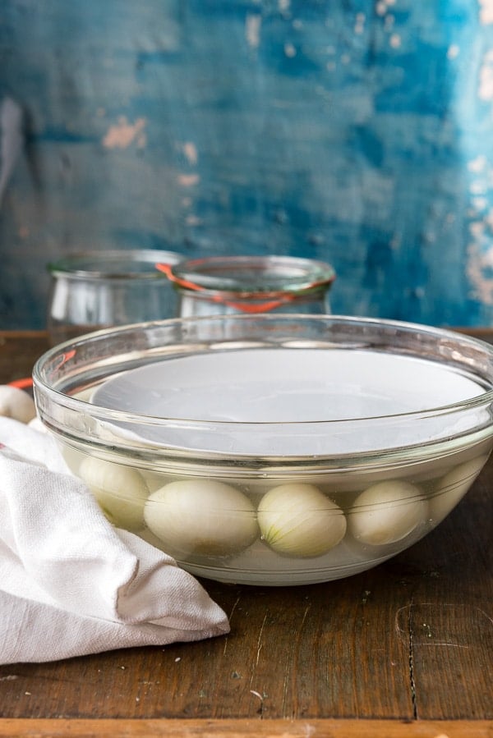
Q: Distance of the jar lid at (252,274) relative to the pearl onion at (201,517)? I need it in metres.
A: 0.372
Q: What's the real length of the pearl onion at (201,517), longest dimension? I need it in metres.
A: 0.051
Q: How far from the camera would you say the pearl onion at (201,517) is? I need it in metres.
A: 0.564
Q: I'd like the real length of the jar lid at (252,274), please. I need it in metres.
A: 0.114
